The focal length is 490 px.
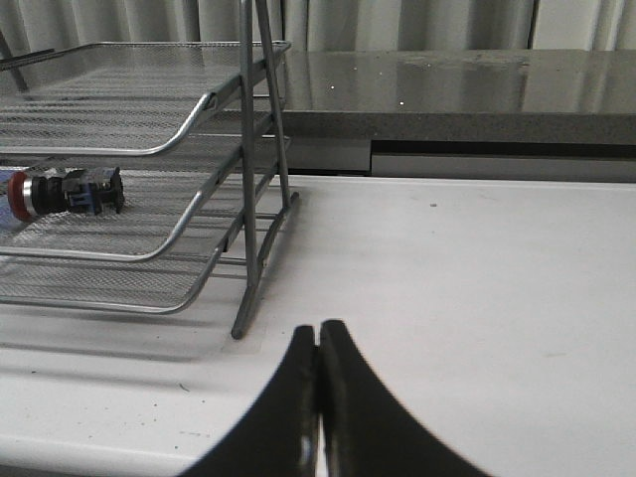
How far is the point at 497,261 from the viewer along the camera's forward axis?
49.5 centimetres

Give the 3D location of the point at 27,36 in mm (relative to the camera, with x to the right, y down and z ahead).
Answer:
(-757, -502, 1299)

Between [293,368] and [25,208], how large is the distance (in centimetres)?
34.9

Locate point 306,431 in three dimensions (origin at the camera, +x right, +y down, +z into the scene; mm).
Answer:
(-1, 29, 70)

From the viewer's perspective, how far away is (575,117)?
62.2 centimetres

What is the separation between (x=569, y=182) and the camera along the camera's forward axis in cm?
67.0

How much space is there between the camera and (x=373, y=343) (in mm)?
390

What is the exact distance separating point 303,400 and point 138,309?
1.016ft

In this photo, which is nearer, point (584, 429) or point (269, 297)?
point (584, 429)

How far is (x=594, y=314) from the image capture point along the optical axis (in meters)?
0.417

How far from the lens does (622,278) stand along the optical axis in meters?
0.465

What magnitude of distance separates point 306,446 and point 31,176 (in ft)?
1.231

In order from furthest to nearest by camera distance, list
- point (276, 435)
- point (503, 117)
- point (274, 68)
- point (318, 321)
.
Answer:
point (503, 117), point (274, 68), point (318, 321), point (276, 435)

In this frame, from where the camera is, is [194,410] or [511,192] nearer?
[194,410]

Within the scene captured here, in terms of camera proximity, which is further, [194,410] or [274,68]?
[274,68]

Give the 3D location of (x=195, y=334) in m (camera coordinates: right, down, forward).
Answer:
(-0.098, 0.088, 0.404)

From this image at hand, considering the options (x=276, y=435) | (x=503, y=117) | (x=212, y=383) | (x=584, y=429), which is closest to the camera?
(x=276, y=435)

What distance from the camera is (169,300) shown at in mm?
377

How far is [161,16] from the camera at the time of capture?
4.064 feet

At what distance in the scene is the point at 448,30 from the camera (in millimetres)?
1225

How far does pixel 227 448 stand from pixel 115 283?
1.421 feet

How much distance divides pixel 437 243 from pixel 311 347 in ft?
1.481

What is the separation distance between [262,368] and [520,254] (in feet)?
0.970
